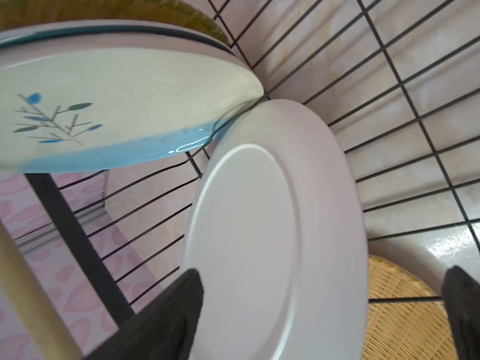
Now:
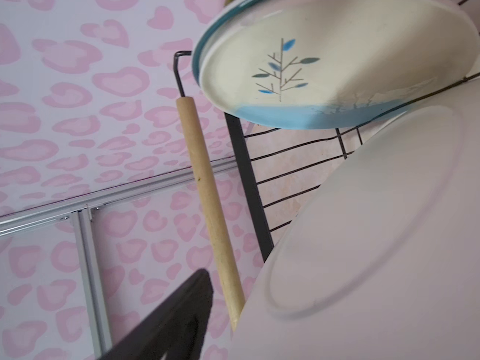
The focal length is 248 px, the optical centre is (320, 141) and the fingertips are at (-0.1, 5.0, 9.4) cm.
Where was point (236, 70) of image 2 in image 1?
out of view
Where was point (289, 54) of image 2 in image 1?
[45, 105]
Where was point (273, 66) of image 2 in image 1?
[35, 118]
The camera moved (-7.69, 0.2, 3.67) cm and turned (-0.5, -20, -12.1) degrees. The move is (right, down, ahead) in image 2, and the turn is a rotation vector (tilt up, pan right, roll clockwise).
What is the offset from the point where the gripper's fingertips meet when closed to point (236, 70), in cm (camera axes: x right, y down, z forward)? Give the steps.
Match in image 1: out of view, so can't triangulate
Estimated depth ≈ 16.9 cm
Right of the camera ≈ -5.7 cm
Down from the camera ≈ -4.6 cm
From the fingertips = (right, down, depth) - fingertips = (-5.7, -4.6, 16.9) - (-0.1, 5.0, 9.4) = (-5.6, -9.6, 7.5) cm
Between the fingers? no
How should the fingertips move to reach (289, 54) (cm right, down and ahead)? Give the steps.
Match in image 1: (45, 105)
Lens distortion: small
Without the rotation = (45, 105) rotated by (0.5, 20, 12.1) degrees = (197, 76)
Shift in x = 197 - 289 = -92 px
Pixels from centre = 197 - 320 = -123 px
Depth = (focal length * move right - pixels from centre * move ahead) / shift = (248 * (-7.69) - (-123) * 3.67) / (-92) = (-1907.12 - (-451.41)) / (-92) = -1455.71 / (-92) = 15.8 cm
Right of the camera ≈ -2.0 cm
Down from the camera ≈ -5.2 cm
From the fingertips = (right, down, depth) - fingertips = (-2.0, -5.2, 15.8) - (-0.1, 5.0, 9.4) = (-1.9, -10.2, 6.4) cm
Between the fingers? no
